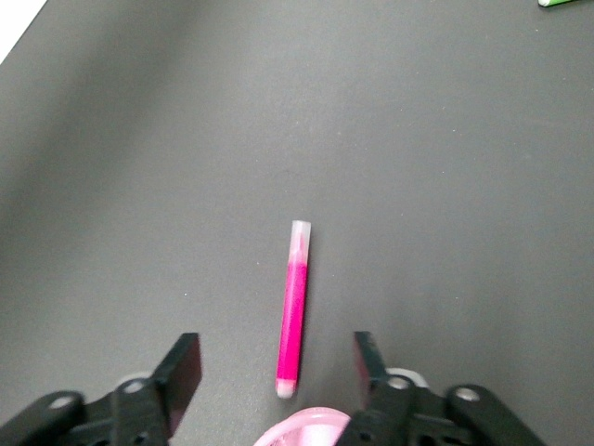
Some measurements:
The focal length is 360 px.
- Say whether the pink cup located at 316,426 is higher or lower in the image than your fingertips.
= lower
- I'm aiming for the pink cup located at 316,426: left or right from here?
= right
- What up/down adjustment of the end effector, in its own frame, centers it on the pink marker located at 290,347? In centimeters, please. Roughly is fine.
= down: 4
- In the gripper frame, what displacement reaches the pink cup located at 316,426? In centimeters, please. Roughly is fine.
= right: 2; down: 4; forward: 1
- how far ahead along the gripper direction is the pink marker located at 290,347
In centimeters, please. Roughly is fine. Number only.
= 11
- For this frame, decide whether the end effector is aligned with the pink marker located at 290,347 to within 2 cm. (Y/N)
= N
